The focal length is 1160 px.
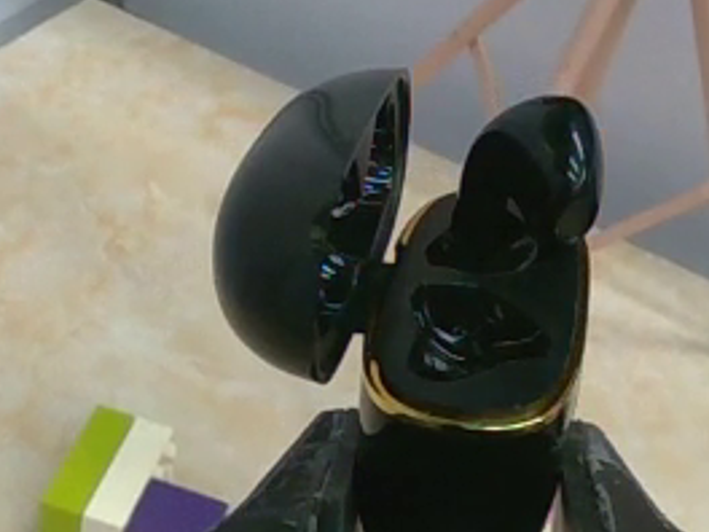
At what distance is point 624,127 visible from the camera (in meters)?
0.868

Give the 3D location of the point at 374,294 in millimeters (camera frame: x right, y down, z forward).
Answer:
(2, 3, 123)

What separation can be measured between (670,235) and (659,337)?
11.2 cm

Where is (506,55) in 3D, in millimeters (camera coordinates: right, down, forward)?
(117, -160, 882)

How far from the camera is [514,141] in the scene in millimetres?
133

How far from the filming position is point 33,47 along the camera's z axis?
849mm

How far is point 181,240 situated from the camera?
28.55 inches

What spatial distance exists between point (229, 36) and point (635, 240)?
0.372 metres

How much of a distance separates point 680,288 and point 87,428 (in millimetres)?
437

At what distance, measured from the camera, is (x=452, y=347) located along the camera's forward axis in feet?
0.388

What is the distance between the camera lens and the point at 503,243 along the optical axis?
0.429 feet

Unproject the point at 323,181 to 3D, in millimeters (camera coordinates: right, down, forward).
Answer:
(-3, -8, 117)

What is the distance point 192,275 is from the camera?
705 millimetres

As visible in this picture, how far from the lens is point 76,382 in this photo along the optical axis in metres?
0.620

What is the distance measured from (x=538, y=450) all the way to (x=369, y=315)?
22 mm

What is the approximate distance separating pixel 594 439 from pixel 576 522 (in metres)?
0.025

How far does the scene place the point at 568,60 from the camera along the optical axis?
574 mm
